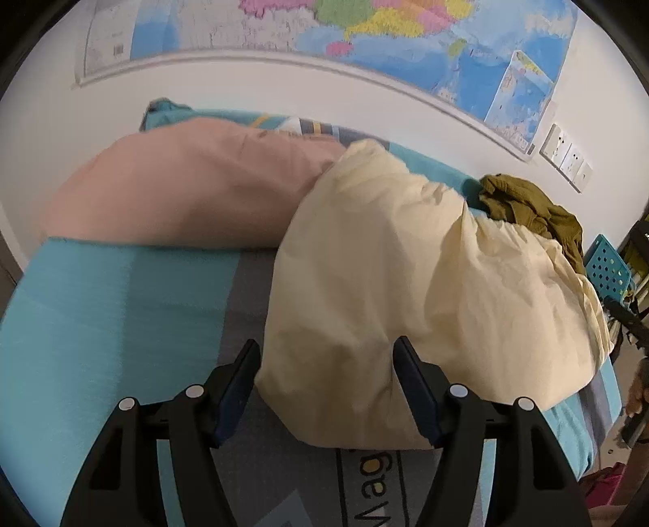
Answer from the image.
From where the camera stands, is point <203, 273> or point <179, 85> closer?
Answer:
Point <203, 273>
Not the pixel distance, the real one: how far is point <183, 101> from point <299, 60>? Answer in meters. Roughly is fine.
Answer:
About 0.20 m
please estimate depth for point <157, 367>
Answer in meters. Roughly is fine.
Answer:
About 0.10 m
